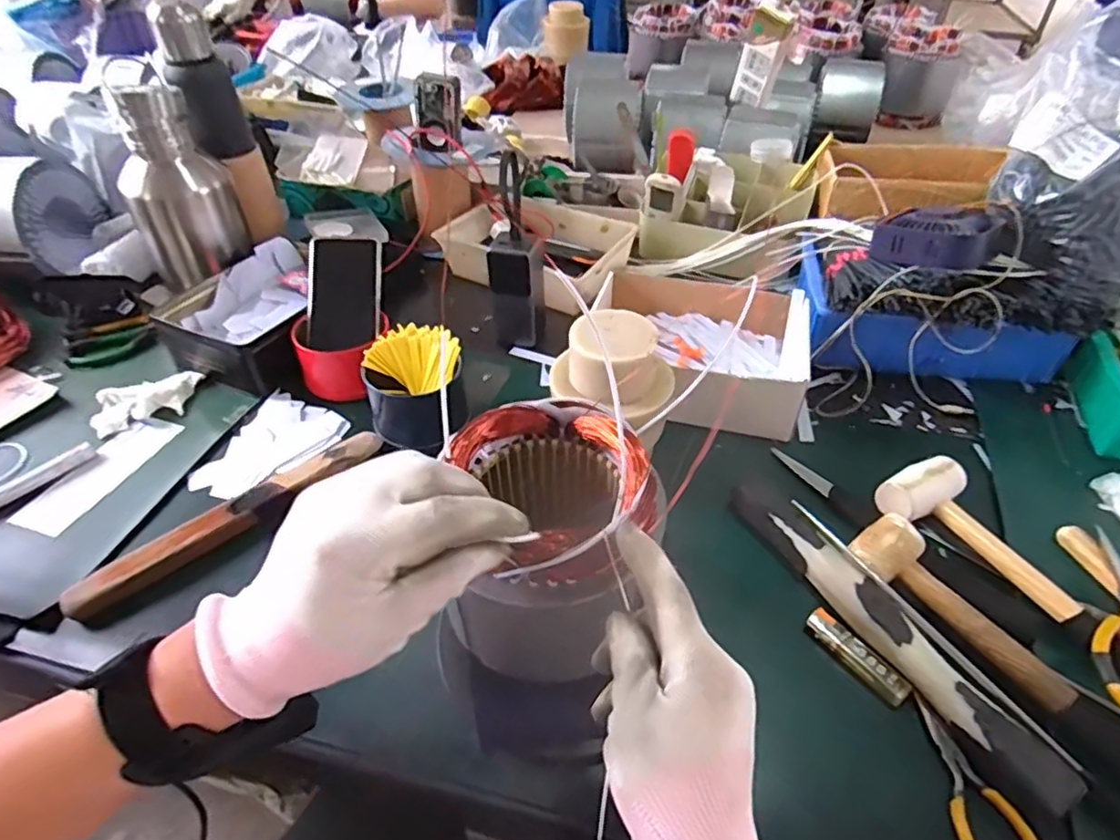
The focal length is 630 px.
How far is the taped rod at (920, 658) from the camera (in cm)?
49.2
